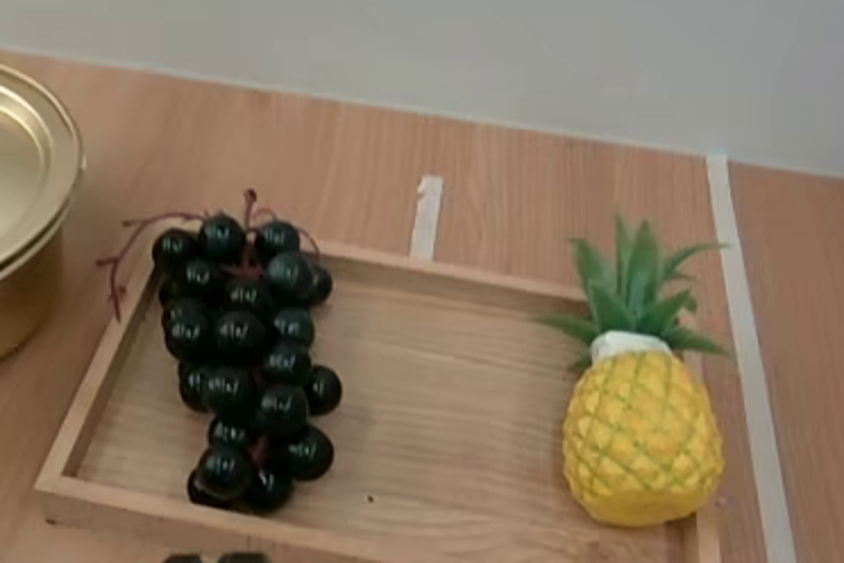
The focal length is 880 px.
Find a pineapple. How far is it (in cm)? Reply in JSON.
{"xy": [643, 439], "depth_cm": 31.5}
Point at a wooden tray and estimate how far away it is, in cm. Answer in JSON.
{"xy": [441, 505], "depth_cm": 35.7}
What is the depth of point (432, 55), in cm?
50.7
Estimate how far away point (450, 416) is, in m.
0.39
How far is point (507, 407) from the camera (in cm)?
38.9
